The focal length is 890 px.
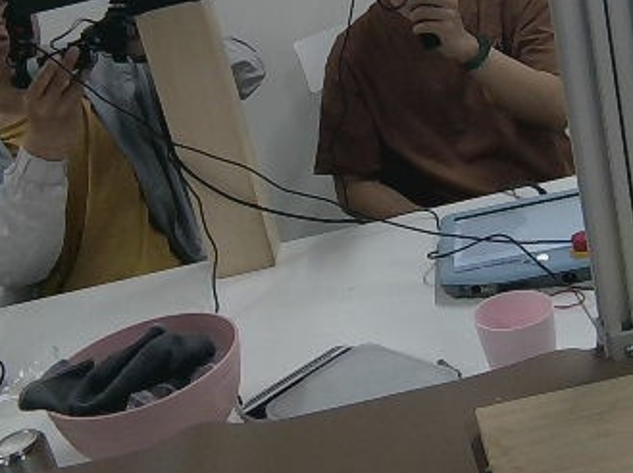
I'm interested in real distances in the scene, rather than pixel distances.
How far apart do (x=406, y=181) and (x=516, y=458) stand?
3.825 ft

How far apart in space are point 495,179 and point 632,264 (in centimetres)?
100.5

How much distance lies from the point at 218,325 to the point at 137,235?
2.645ft

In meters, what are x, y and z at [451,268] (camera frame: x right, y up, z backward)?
(0.162, -0.038, -1.073)

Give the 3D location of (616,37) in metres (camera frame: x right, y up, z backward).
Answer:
(0.198, 0.131, -0.576)

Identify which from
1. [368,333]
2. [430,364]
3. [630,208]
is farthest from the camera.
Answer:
[368,333]

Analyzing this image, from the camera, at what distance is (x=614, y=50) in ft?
1.901

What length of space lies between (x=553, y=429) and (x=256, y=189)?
2.523 feet

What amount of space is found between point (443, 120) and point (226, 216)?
0.530m

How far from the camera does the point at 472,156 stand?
5.330 ft

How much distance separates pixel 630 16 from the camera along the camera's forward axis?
57.2cm

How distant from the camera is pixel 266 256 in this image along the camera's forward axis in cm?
130.3

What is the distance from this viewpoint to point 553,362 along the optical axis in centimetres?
66.8

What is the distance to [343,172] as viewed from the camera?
1729mm

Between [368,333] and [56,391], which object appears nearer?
[56,391]

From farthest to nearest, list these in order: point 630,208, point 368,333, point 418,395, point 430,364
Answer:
point 368,333
point 430,364
point 418,395
point 630,208

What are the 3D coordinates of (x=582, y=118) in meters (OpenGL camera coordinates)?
(0.180, 0.080, -0.598)

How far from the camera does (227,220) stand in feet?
4.204

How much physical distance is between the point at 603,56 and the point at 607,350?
0.215 m

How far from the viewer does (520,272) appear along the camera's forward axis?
3.337 feet

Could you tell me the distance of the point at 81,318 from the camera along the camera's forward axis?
129.7cm

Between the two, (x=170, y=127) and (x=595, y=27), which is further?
(x=170, y=127)

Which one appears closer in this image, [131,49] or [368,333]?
[368,333]
